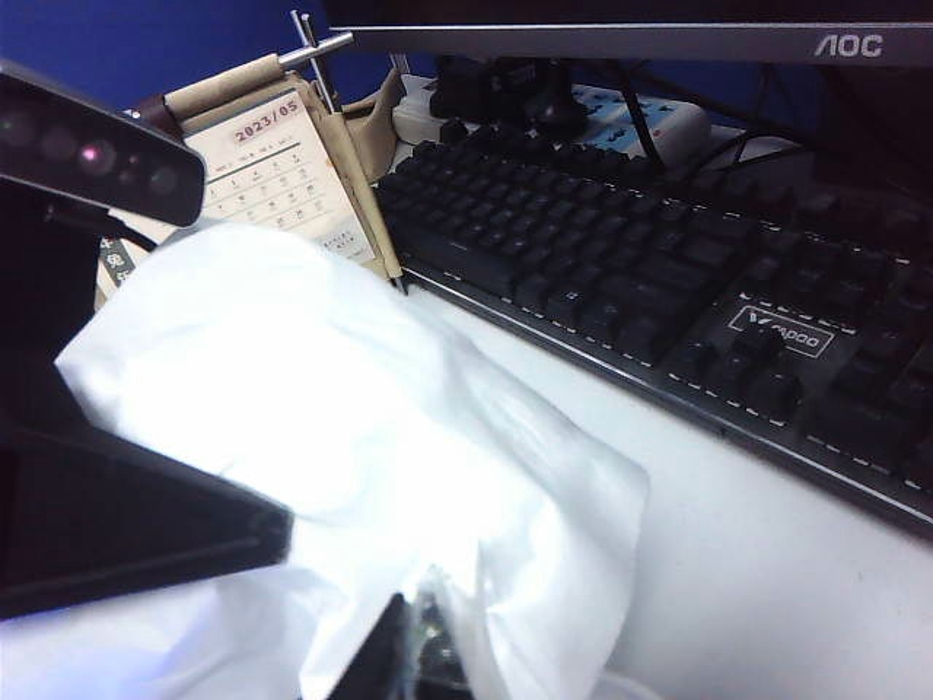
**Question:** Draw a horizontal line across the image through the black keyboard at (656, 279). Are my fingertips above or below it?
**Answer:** Below.

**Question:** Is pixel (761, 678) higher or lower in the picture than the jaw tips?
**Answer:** Lower.

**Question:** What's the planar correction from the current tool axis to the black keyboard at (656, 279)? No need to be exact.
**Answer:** 86 mm right and 48 mm down.

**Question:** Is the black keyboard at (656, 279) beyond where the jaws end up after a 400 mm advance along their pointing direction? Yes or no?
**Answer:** No.

